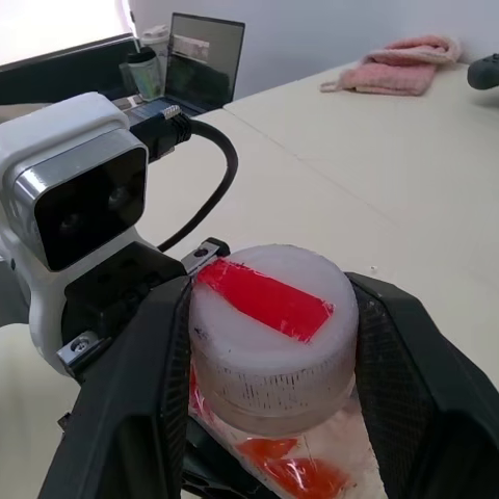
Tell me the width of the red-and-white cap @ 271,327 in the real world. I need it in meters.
Around 0.034 m
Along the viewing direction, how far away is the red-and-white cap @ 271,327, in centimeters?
Around 8.3 cm
